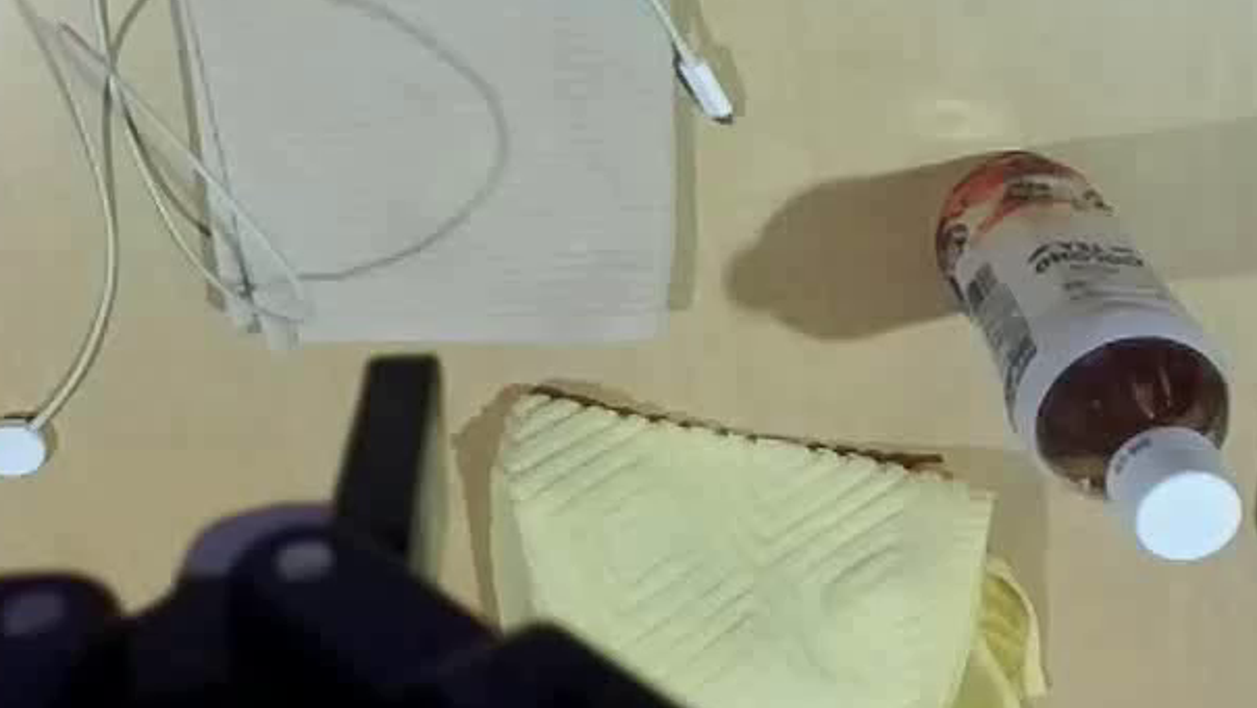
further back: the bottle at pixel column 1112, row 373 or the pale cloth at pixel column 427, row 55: the pale cloth
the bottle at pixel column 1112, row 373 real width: 6.3 cm
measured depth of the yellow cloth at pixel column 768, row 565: 63.8 cm
